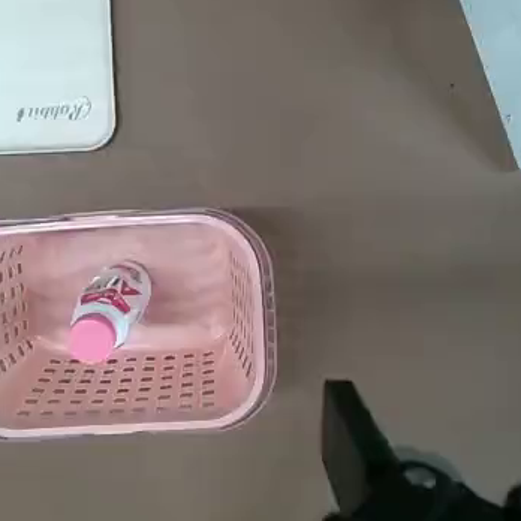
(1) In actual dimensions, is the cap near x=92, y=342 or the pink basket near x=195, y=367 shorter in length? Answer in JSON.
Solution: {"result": "cap"}
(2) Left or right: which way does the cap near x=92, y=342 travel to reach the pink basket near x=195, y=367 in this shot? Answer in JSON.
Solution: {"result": "right"}
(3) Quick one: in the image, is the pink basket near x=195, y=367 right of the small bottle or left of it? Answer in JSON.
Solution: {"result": "right"}
